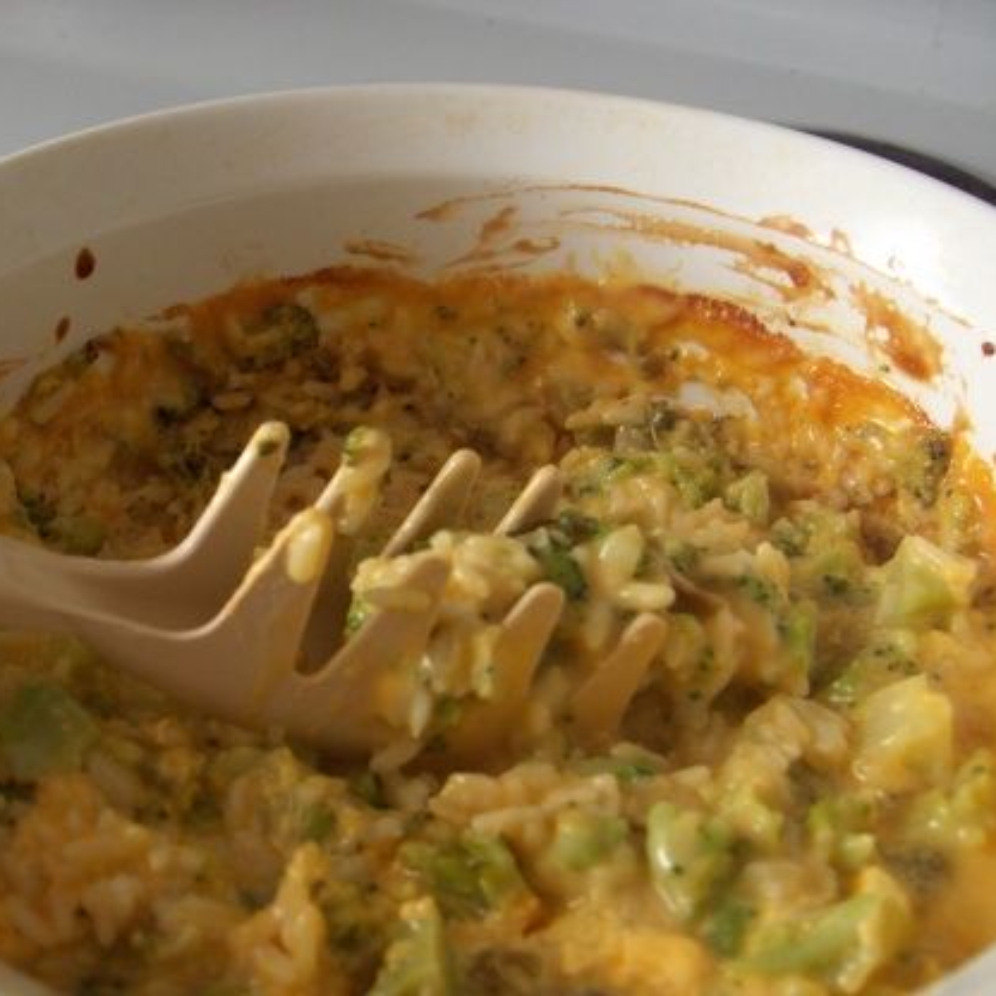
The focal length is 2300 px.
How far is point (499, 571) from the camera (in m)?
0.334
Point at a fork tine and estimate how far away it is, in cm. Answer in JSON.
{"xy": [348, 523], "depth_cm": 34.5}
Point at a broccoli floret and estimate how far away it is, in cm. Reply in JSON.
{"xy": [468, 875], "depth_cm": 32.5}
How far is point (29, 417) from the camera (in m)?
0.391
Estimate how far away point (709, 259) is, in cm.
40.7
